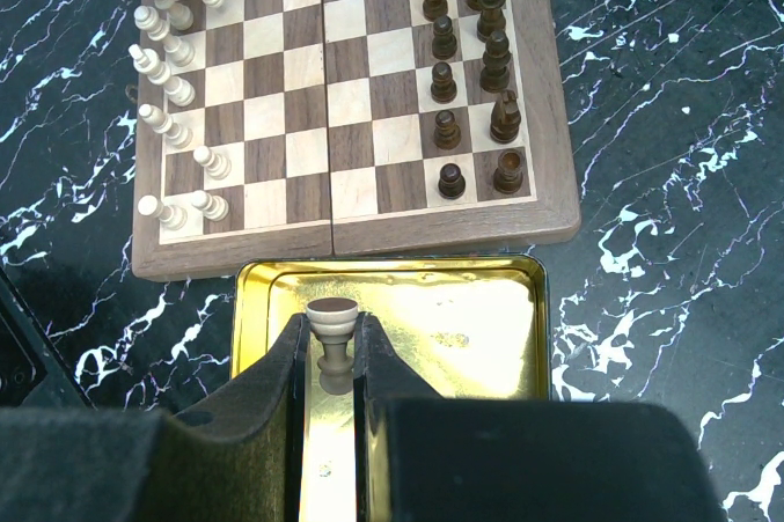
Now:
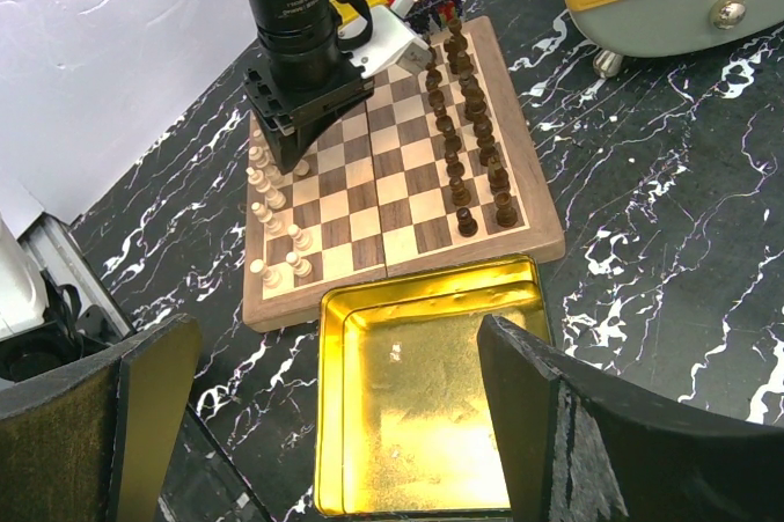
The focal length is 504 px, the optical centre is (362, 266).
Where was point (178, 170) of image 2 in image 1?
[39, 9]
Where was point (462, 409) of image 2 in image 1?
hidden
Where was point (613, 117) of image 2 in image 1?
[673, 36]
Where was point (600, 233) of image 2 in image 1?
[624, 213]
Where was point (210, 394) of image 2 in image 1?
[92, 356]
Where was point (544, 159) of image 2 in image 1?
[568, 87]
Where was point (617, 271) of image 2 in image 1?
[637, 272]
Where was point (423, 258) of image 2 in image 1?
[384, 221]
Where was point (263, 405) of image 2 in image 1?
[162, 381]
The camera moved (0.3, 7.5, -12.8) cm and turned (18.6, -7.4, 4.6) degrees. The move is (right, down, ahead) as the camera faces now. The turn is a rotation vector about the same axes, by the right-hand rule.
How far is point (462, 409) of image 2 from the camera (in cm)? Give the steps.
In image 1: hidden, so can't triangulate
Estimated depth: about 37.5 cm
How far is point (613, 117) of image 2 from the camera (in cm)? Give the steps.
In image 1: (673, 36)
Lens distortion: small
Corrected for the turn = (673, 36) rotated by (-18.6, 7.4, -4.6) degrees = (720, 177)
Shift in x = 720 - 613 = 107 px
Pixels from centre = 720 - 362 = 358 px
Depth = (focal length * move right - pixels from centre * move ahead) / shift = (504 * 0.3 - 358 * (-12.8)) / 107 = (151.2 - (-4582.4)) / 107 = 4733.6 / 107 = 44.2 cm
